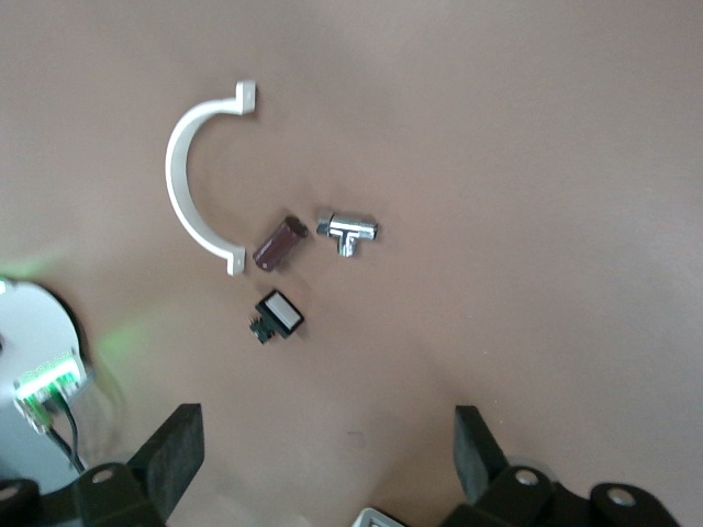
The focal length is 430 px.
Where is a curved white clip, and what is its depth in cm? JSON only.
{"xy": [243, 104], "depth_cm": 40.0}
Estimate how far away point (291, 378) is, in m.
0.52
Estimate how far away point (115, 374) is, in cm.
62.3
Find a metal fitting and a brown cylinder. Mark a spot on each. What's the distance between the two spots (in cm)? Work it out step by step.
Metal fitting: pixel (349, 230), depth: about 40.8 cm
Brown cylinder: pixel (291, 231), depth: about 42.6 cm
Gap in the image plane: about 5.8 cm
Depth gap = 42.6 - 40.8 = 1.8 cm
Straight-line distance = sqrt(gap in the image plane^2 + depth gap^2) = sqrt(5.8^2 + 1.8^2) = 6.1 cm
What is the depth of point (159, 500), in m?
0.12
